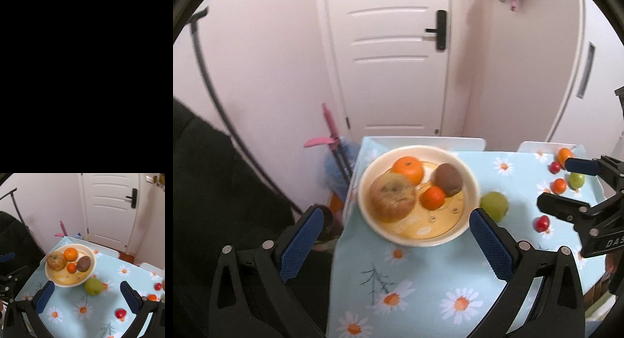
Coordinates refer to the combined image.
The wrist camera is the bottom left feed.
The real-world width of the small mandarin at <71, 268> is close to 3 centimeters.
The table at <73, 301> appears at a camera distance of 22 centimeters.
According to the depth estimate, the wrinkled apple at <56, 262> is 25 centimeters from the camera.
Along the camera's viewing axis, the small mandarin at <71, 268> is 26 centimeters out.
